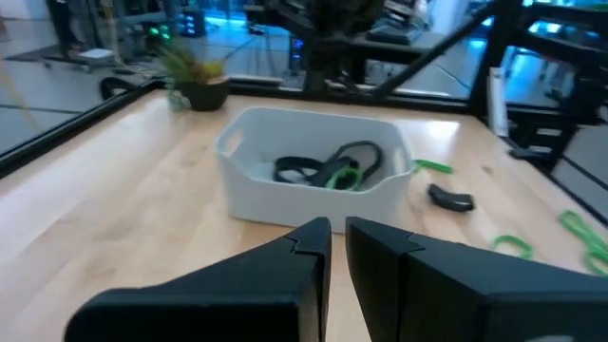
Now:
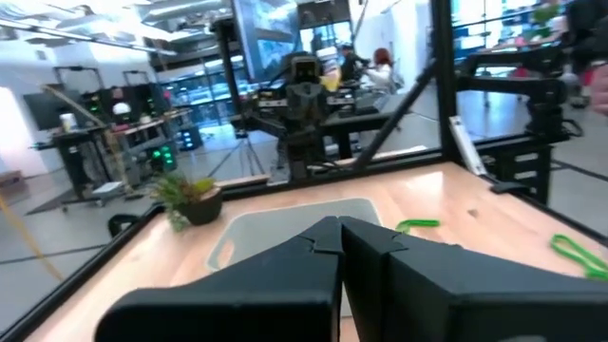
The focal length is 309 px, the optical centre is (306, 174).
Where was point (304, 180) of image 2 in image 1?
[319, 94]
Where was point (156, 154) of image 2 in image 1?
[153, 31]
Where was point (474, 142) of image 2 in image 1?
[505, 102]
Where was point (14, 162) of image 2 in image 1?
out of view
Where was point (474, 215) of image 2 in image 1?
[489, 172]
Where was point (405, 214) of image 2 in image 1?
[418, 153]
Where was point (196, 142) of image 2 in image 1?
[198, 31]
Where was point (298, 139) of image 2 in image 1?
[325, 46]
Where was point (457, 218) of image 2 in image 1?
[471, 171]
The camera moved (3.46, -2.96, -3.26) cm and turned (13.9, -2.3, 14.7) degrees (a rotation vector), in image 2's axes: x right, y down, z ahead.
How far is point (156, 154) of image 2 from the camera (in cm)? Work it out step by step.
In image 1: (153, 31)
Lens distortion: small
With the camera's turn undone = (153, 31) rotated by (-13.9, 2.3, -14.7) degrees = (157, 153)
Disparity in x = 157 − 156 = 1 px, too small to triangulate
Depth by eye ≈ 412.2 cm
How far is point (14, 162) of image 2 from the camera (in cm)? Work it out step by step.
In image 1: out of view, so can't triangulate
Depth by eye ≈ 390.9 cm
